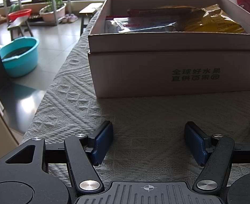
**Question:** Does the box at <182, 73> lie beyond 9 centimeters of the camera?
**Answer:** Yes

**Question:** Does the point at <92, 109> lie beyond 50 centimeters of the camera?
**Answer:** No

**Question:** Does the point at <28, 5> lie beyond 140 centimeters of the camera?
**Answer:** Yes

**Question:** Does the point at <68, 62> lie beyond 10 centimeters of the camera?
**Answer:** Yes

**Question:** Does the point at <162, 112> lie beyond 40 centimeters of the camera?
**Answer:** No

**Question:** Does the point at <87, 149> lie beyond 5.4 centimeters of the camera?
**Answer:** Yes

